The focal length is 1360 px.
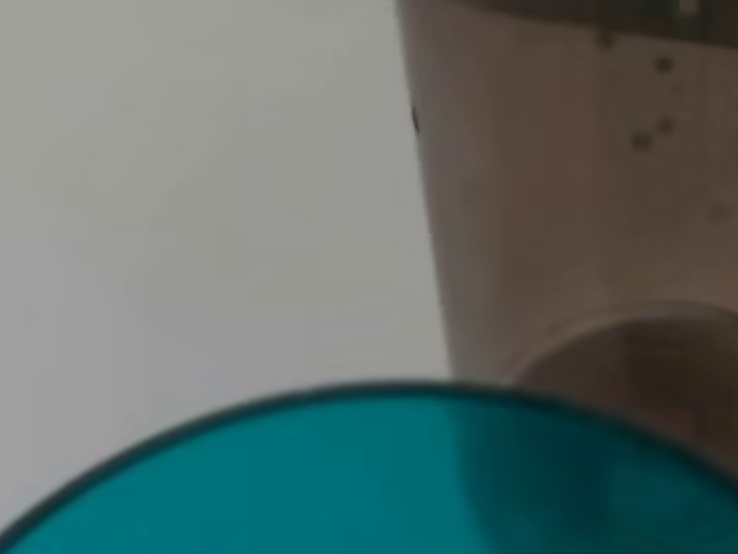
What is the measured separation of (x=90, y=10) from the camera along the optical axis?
1.063ft

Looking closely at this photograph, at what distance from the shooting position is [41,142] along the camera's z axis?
29.1cm

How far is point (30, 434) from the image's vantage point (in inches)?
9.25

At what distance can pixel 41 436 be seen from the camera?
9.22 inches

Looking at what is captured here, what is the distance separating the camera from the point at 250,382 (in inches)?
9.46

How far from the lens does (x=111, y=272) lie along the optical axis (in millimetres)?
261

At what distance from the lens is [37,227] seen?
272 millimetres

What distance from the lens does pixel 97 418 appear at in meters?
0.236

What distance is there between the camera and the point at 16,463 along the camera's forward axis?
231 millimetres
